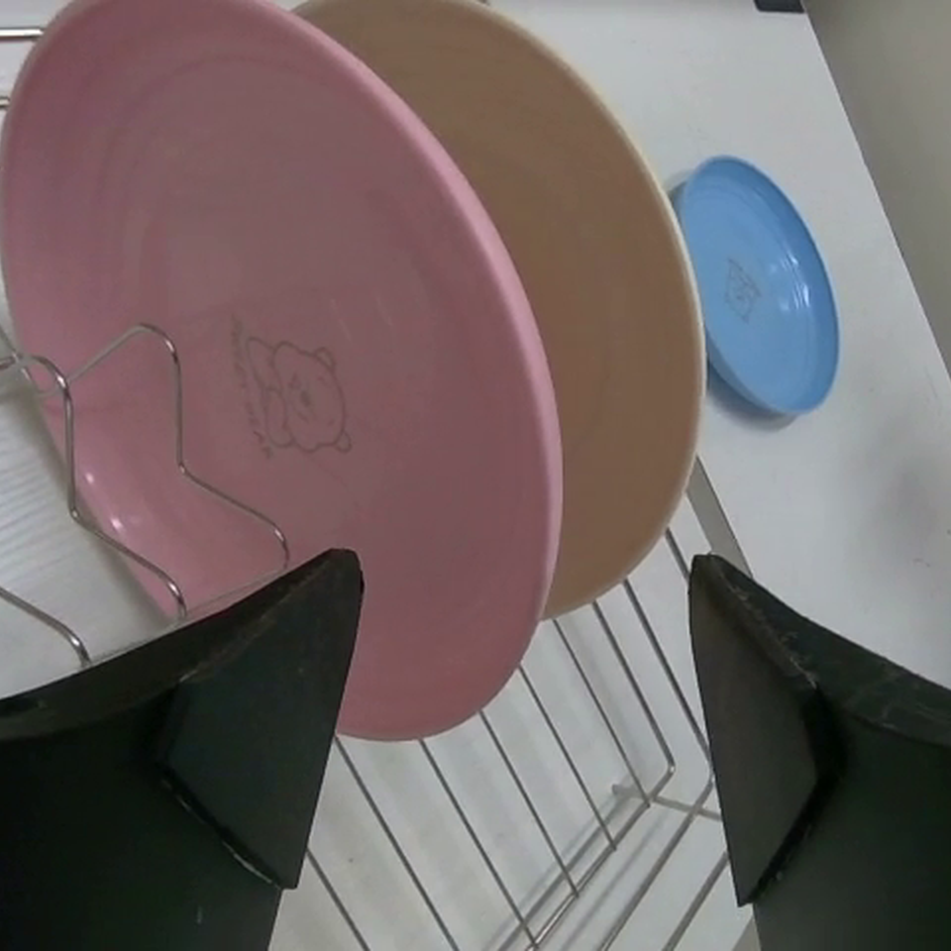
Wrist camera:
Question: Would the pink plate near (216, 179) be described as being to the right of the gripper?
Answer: No.

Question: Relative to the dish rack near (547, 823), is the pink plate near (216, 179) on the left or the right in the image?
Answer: Left.

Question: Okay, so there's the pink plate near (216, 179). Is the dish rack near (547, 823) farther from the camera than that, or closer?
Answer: Farther.

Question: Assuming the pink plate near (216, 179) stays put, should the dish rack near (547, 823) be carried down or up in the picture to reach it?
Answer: Up.

